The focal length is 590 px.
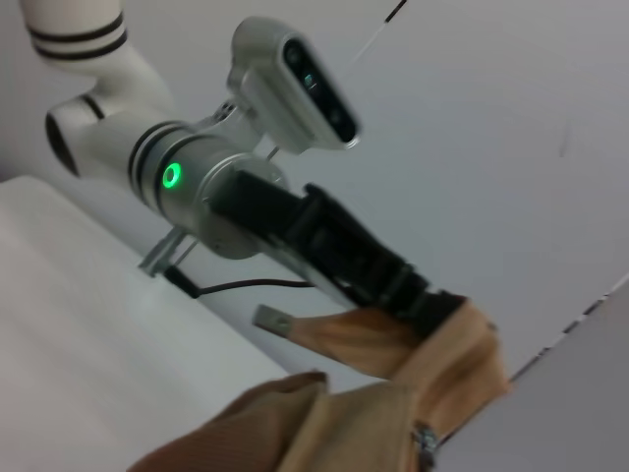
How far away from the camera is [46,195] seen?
2.119ft

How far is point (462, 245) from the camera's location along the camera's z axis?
2.318 feet

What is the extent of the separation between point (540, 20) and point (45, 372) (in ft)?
1.896

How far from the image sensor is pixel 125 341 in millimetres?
548

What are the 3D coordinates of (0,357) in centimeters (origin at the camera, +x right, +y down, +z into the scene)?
(-23.3, 8.7, 43.6)

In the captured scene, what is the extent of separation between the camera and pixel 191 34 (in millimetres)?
657

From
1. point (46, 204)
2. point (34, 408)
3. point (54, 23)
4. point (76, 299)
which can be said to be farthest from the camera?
point (46, 204)

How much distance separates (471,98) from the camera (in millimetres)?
660

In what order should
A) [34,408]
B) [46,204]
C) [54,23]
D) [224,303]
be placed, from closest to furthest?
[54,23] → [34,408] → [46,204] → [224,303]

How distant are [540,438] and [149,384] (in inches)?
17.74

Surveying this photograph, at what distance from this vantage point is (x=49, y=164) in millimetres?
693

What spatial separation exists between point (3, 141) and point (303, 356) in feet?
1.424

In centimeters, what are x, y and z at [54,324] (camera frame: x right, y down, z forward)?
(-22.2, 7.3, 50.0)

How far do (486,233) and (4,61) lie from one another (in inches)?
22.67

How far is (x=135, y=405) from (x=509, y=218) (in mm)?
452

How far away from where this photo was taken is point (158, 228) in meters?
0.715

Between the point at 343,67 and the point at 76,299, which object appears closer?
the point at 76,299

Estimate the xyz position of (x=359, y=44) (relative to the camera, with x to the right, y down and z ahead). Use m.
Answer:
(0.042, -0.210, 0.652)

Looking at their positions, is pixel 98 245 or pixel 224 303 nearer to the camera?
pixel 98 245

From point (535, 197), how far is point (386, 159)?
6.88 inches

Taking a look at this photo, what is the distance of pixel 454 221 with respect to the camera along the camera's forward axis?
2.295ft

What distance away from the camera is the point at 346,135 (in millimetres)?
385

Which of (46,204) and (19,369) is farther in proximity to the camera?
(46,204)
